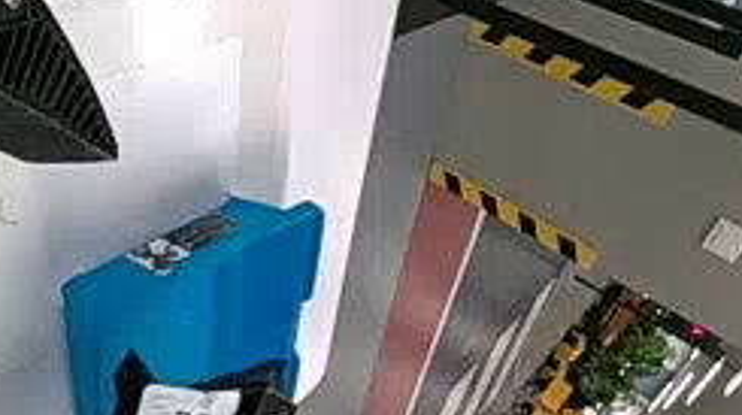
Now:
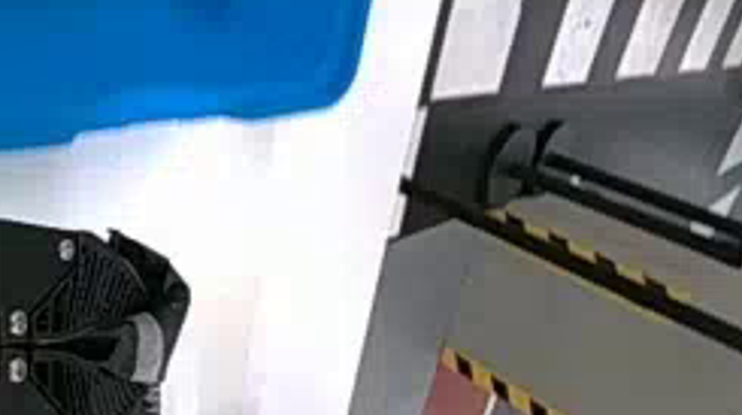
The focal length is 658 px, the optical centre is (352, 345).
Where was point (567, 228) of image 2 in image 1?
[568, 24]
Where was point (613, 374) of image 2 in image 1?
[602, 181]
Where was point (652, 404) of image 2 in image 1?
[640, 210]
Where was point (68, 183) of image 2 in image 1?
out of view
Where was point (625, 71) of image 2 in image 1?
out of view
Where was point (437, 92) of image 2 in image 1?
out of view
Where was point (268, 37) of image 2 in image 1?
out of view
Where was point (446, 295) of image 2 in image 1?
[434, 107]
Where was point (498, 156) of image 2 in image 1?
out of view
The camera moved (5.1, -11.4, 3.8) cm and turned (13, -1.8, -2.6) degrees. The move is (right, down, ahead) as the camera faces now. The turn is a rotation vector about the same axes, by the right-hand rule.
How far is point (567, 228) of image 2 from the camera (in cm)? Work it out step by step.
Match in image 1: (568, 24)
Lens distortion: small
With the camera's turn undone = (568, 24) rotated by (-13, 1.8, 2.6) degrees = (584, 200)
Disparity in y = 200 − 228 = -28 px
Pixels from centre = 200 − 345 = -145 px
Depth = (focal length × move down − pixels from centre × move ahead) / disparity = (658 × (-11.4) − (-145) × 3.8) / (-28) = (-7501.2 − (-551)) / (-28) = -6950.2 / (-28) = 248.2 cm
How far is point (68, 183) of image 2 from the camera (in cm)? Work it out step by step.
Match in image 1: out of view, so can't triangulate
Depth by eye ≈ 33.3 cm
